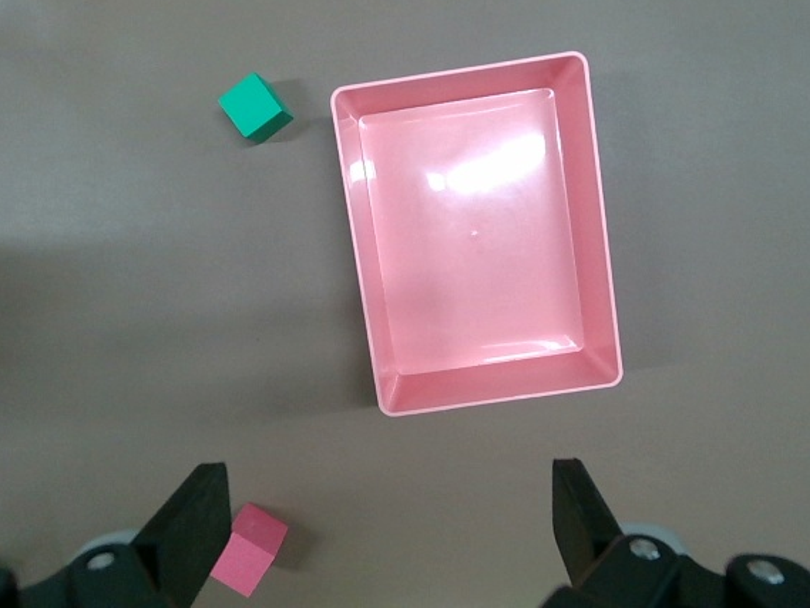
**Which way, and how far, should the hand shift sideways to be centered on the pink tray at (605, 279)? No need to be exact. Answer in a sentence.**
The side offset from the fingertips to the pink tray at (605, 279) works out to 18 centimeters right.

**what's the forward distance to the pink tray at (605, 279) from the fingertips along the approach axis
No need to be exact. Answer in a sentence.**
The pink tray at (605, 279) lies ahead of the gripper tips, along the gripper axis, by 36 centimeters.

